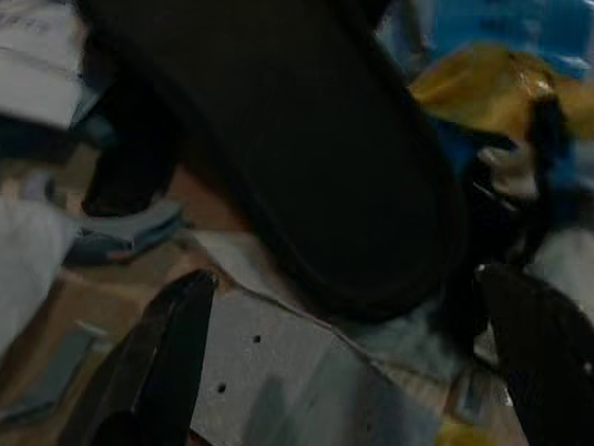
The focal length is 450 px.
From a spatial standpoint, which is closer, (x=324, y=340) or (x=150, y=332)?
(x=150, y=332)

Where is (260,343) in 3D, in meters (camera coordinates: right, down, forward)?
(-0.014, 0.048, 0.183)

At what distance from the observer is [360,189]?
21.3cm

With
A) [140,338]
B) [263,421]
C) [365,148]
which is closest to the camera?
[140,338]

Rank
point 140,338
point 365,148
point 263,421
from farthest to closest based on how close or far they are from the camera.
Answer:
point 365,148
point 263,421
point 140,338

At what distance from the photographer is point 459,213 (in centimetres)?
20.5

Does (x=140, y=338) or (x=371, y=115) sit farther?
(x=371, y=115)

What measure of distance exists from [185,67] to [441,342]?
171 millimetres

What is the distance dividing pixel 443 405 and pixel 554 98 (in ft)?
0.482

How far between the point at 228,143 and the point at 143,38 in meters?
0.065

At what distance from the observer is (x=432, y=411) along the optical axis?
0.599 ft

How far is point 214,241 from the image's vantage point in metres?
0.211

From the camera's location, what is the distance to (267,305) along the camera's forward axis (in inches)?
7.60

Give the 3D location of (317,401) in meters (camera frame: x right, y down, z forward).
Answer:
(0.008, 0.067, 0.172)

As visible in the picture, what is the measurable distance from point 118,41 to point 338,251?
142mm

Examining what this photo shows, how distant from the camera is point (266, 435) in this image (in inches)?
6.36

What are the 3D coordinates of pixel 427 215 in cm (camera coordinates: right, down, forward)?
(6.1, -0.3, 21.1)

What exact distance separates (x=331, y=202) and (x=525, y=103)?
0.336 feet

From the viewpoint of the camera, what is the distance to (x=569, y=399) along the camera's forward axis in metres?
0.073

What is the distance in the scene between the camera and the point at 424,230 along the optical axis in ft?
0.686

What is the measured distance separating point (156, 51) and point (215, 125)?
46mm

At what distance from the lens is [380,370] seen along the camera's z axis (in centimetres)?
18.7

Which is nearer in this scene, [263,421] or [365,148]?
[263,421]
